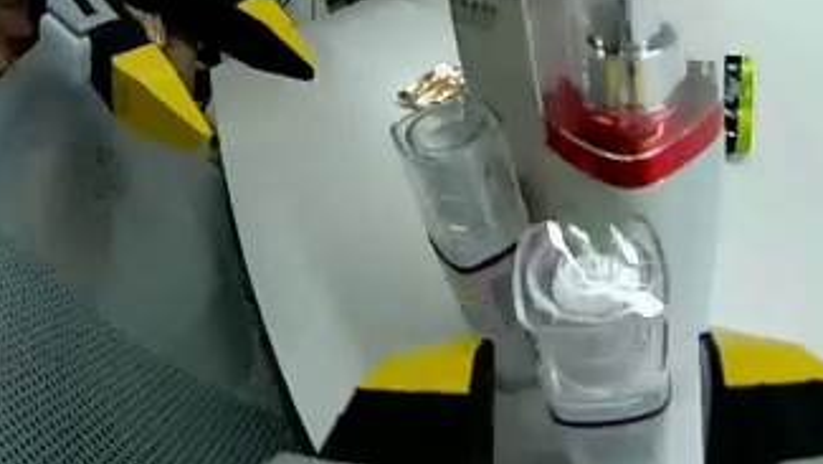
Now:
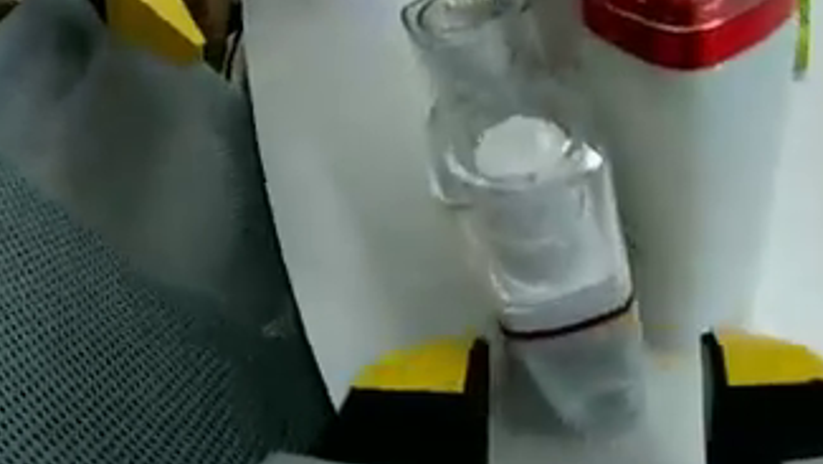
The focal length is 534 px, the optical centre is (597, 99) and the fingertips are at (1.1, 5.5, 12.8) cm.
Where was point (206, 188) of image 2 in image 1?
[186, 256]
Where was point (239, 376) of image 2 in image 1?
[221, 429]
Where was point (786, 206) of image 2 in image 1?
[735, 273]
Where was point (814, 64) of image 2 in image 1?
[755, 145]
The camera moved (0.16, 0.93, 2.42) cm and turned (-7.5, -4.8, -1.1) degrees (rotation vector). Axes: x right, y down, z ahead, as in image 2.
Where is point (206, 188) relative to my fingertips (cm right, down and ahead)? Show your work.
Match in image 1: (186, 256)
Lens distortion: too large to triangulate
Estimated depth ≈ 24.3 cm
Right of the camera ≈ -22.4 cm
Down from the camera ≈ 5.1 cm
From the fingertips = (right, down, depth) - fingertips = (-22.4, 5.1, 24.3) - (1.1, 5.5, 12.8) = (-23.5, -0.4, 11.5) cm
Would the fingertips close on that exact spot? no
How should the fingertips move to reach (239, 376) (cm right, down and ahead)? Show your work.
Match in image 1: (221, 429)
Lens distortion: too large to triangulate
Estimated depth ≈ 16.7 cm
Right of the camera ≈ -15.3 cm
Down from the camera ≈ 11.8 cm
From the fingertips = (right, down, depth) - fingertips = (-15.3, 11.8, 16.7) - (1.1, 5.5, 12.8) = (-16.4, 6.3, 3.9) cm
Would the fingertips close on that exact spot? no
